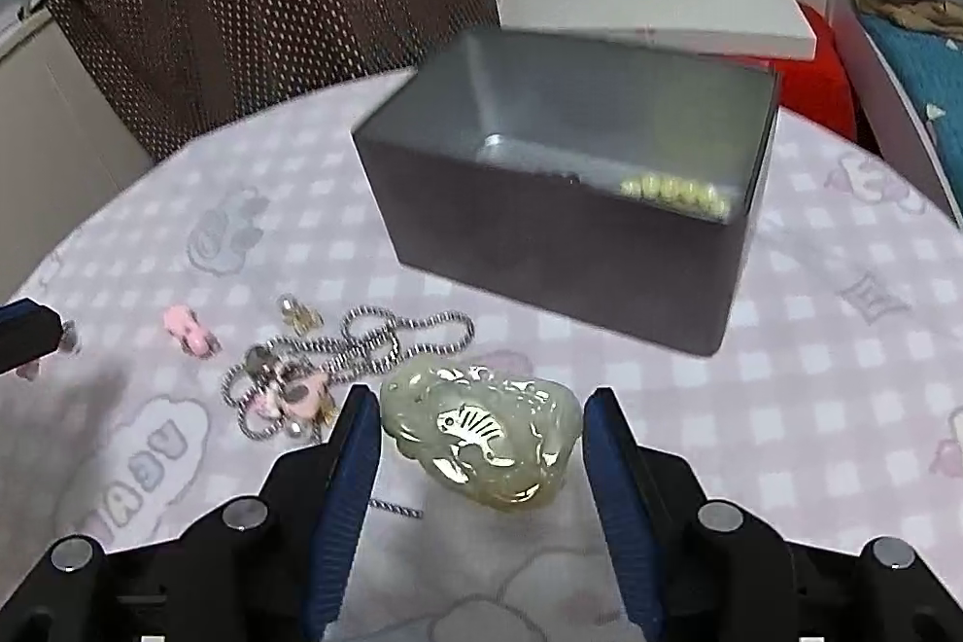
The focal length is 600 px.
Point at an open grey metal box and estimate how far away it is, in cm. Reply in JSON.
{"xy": [568, 203], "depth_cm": 18.4}
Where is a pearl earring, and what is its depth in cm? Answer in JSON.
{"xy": [301, 313], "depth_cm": 25.1}
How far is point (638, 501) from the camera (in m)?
0.08
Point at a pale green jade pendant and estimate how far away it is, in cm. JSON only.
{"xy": [481, 438], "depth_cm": 12.4}
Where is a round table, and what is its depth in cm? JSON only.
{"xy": [918, 399], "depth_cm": 16.9}
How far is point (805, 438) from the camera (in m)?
0.17
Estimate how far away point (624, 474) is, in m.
0.09
